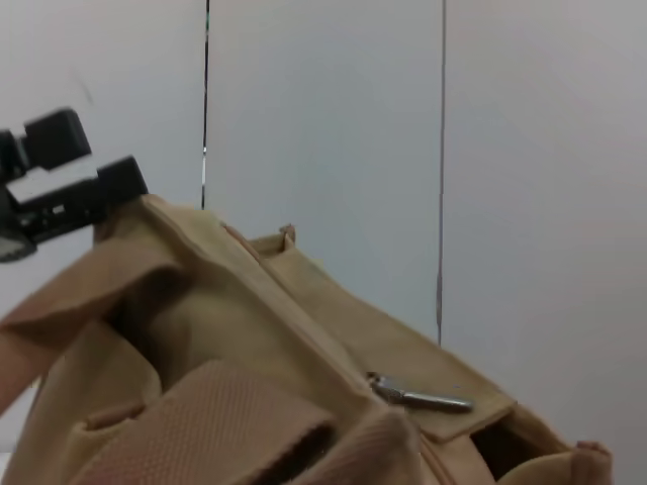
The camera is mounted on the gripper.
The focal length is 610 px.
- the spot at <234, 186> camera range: 31.8 inches
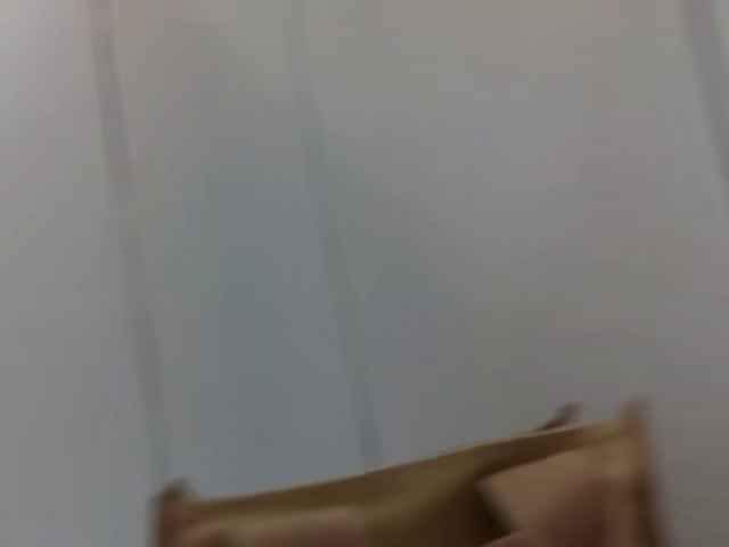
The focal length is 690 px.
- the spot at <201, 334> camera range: 35.6 inches
